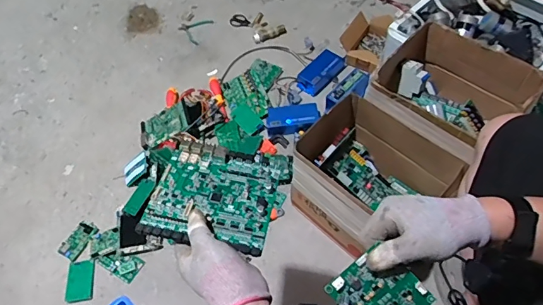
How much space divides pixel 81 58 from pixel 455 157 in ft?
4.176

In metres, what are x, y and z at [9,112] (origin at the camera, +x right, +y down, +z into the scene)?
(-0.856, -0.131, 1.404)

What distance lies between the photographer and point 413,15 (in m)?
1.182

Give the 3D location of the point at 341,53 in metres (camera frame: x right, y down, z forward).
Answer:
(0.228, -0.324, 1.402)

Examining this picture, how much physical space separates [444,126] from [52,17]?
1.486 metres

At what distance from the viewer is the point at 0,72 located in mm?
1505

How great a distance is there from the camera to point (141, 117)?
54.11 inches

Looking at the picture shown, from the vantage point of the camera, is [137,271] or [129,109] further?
[129,109]

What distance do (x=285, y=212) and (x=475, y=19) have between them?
2.401ft

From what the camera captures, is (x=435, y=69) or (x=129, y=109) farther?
(x=129, y=109)

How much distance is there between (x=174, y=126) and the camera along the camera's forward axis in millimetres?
1240

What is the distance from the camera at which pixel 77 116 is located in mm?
1390

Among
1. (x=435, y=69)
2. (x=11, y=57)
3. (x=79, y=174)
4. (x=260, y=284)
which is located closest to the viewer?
(x=260, y=284)

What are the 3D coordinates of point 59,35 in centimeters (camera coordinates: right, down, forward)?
(-77.9, -43.0, 158.0)

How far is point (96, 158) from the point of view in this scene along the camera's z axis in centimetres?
128.4

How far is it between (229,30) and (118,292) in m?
0.948

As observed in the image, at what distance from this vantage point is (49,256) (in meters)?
1.114

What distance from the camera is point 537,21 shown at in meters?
1.195

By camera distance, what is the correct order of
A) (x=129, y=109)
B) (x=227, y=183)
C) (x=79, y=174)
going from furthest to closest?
(x=129, y=109) > (x=79, y=174) > (x=227, y=183)

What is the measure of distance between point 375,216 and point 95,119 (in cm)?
116.4

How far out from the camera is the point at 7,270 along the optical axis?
1.105 meters

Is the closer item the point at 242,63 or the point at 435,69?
the point at 435,69

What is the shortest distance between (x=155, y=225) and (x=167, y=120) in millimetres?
790
